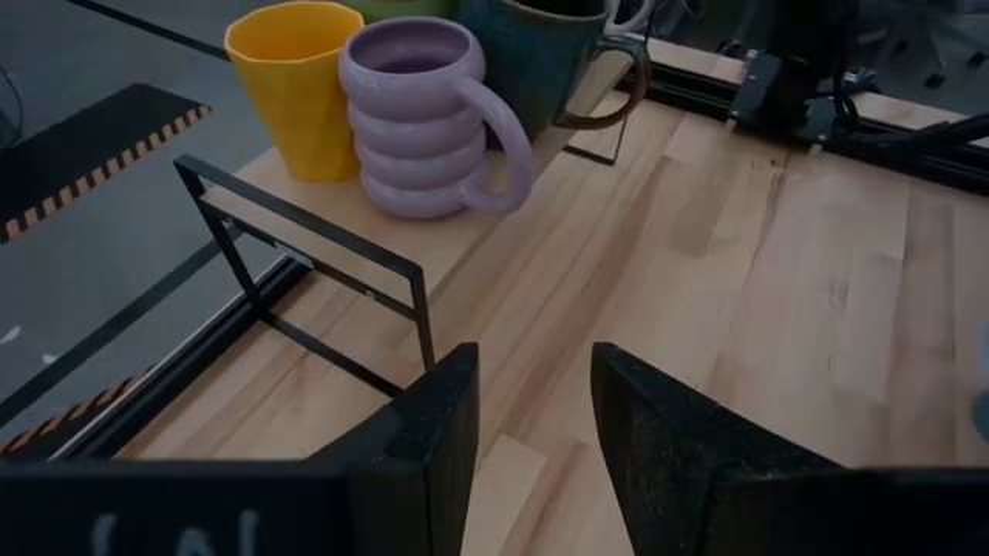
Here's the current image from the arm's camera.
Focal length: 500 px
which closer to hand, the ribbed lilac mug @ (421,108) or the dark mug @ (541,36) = The ribbed lilac mug
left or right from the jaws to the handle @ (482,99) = Left
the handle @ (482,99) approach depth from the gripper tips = 19 centimetres
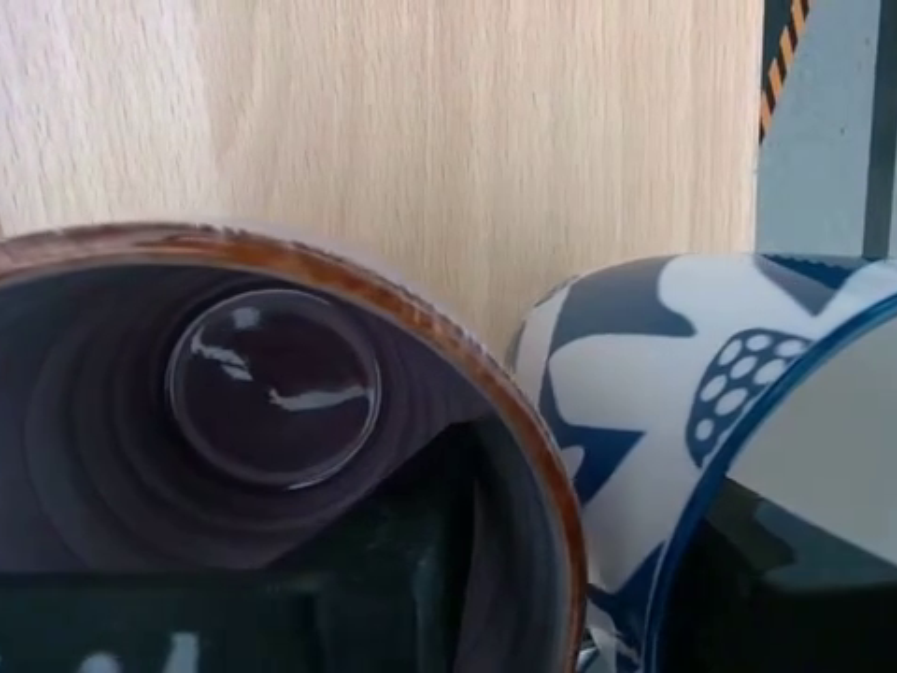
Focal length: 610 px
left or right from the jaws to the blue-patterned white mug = Right
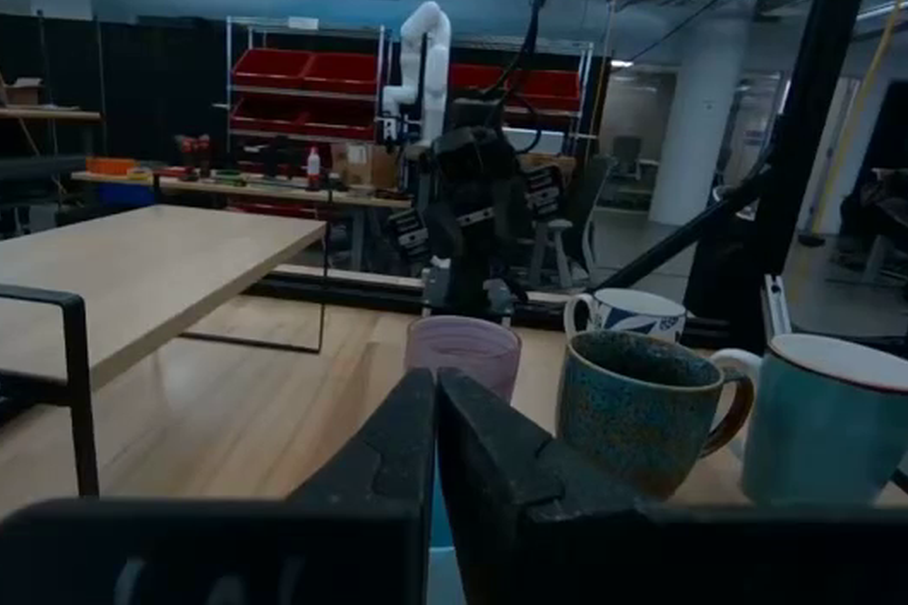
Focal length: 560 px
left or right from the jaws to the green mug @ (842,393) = Right
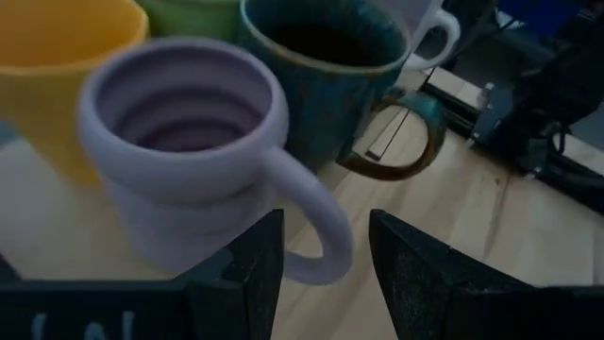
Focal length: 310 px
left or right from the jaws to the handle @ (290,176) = Left
